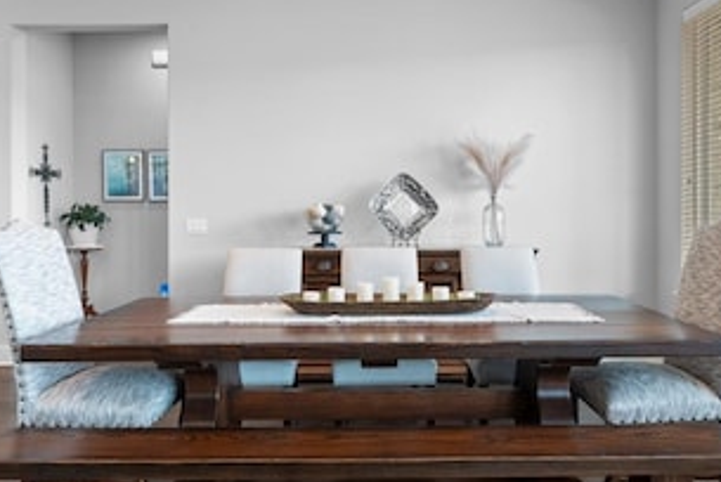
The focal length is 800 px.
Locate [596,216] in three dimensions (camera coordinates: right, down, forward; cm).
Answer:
(168, -18, 562)

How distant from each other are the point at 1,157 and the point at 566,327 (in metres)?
4.49

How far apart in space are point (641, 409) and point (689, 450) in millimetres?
474

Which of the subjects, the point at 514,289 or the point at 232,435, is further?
the point at 514,289

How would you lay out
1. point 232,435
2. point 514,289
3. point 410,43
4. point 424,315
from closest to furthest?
1. point 232,435
2. point 424,315
3. point 514,289
4. point 410,43

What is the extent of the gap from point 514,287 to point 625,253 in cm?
203

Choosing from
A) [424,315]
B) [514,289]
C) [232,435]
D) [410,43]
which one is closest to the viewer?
[232,435]

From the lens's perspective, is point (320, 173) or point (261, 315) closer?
point (261, 315)

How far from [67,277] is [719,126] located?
369 centimetres

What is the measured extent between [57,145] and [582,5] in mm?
4278

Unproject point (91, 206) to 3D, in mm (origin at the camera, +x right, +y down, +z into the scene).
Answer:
(-2229, -291, 6651)

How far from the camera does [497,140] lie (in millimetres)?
5594

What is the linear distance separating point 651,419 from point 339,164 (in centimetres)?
338

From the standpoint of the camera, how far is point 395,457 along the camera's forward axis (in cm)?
215

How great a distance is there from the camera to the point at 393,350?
2.43m

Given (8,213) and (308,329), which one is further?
(8,213)

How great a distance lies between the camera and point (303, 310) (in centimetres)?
298

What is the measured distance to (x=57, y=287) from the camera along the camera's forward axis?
3.07 meters

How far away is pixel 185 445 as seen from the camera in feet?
7.46

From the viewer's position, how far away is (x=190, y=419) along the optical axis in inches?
109

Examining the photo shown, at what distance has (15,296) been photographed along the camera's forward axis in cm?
272

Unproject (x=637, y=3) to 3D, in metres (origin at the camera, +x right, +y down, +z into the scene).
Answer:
(1.96, -1.69, 5.54)

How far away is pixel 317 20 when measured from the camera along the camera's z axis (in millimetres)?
5578
